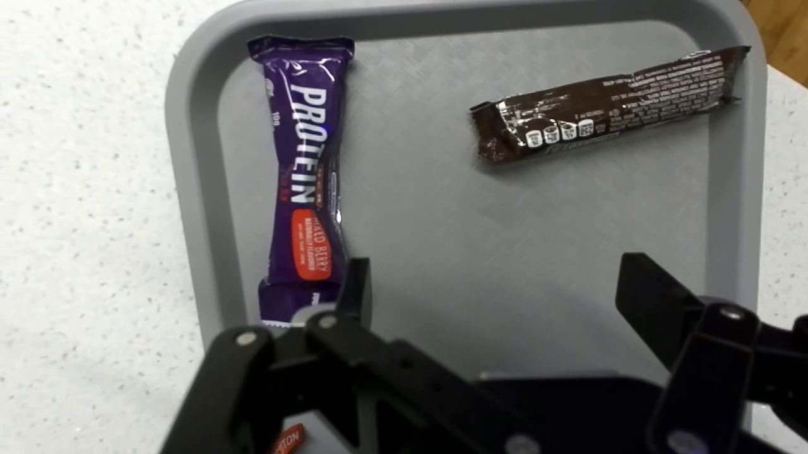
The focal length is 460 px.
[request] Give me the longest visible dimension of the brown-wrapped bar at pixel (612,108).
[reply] 12.9 centimeters
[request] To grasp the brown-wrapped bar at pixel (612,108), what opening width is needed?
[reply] 2.8 centimeters
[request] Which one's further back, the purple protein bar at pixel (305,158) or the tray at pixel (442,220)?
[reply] the tray
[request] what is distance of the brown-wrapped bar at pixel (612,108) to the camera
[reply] 22.2 centimeters
